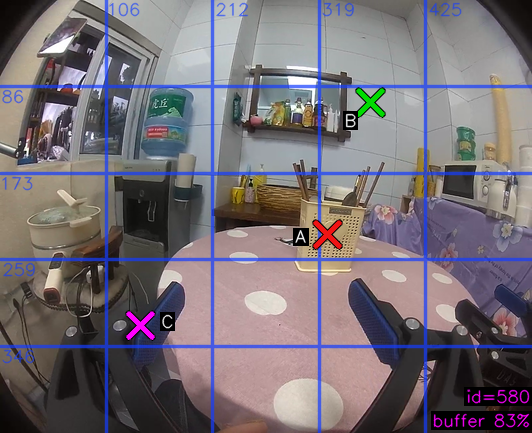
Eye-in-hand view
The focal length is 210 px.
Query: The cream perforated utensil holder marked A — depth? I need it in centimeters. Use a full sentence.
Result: The z-distance from the camera to the cream perforated utensil holder marked A is 42.1cm.
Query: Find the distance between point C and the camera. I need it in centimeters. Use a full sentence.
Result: Point C appears at a camera distance of 6.4cm.
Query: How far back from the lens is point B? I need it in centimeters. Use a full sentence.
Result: From where the picture was taken, point B is about 121.3cm away.
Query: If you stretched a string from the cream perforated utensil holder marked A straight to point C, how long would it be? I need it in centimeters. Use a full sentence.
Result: A straight line from the cream perforated utensil holder marked A to point C would be 40.1cm long.
